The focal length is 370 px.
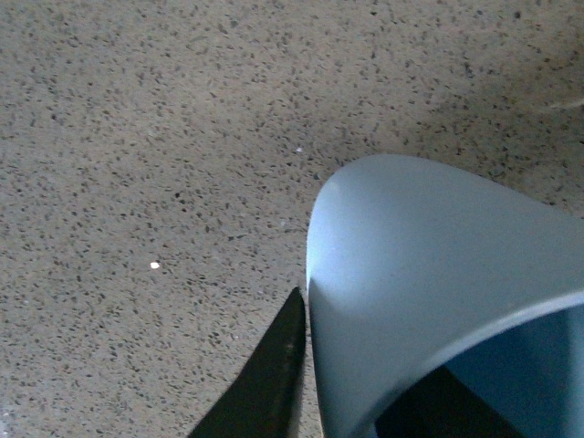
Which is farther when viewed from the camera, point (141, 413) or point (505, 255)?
point (141, 413)

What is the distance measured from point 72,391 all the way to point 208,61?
0.18m

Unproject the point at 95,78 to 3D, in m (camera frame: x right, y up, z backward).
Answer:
(-0.096, 0.071, -0.176)

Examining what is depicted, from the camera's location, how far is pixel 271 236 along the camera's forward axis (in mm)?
176

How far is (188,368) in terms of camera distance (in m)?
0.18

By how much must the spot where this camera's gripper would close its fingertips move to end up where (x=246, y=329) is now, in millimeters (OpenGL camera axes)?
(-31, -31, -79)

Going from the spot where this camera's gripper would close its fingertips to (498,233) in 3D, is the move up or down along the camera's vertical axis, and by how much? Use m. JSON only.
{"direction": "up", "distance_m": 0.020}

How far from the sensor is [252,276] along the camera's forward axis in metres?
0.18

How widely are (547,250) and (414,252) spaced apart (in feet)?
0.07

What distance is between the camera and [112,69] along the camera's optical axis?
0.574ft

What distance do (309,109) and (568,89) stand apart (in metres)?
0.12

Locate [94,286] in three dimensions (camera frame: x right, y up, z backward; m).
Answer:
(-0.099, -0.032, -0.182)

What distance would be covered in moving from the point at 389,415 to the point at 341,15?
163mm

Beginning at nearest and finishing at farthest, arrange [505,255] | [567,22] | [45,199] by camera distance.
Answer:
[505,255], [567,22], [45,199]

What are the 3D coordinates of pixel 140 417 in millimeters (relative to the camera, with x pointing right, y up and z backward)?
(-78, -99, -186)

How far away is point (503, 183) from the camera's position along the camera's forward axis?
0.17 metres

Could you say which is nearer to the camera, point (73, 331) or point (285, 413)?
point (285, 413)

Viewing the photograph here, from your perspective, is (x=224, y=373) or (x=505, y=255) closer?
(x=505, y=255)

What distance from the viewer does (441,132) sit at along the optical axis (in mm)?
165

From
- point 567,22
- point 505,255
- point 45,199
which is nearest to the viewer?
point 505,255

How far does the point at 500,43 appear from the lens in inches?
6.33

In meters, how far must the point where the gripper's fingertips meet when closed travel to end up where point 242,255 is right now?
0.08

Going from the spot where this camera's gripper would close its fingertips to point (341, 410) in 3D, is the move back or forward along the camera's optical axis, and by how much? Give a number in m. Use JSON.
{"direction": "back", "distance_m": 0.036}

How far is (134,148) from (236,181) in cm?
5.3

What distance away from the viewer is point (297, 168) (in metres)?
0.17

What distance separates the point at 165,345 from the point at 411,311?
0.502ft

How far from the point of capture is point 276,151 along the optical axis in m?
0.17
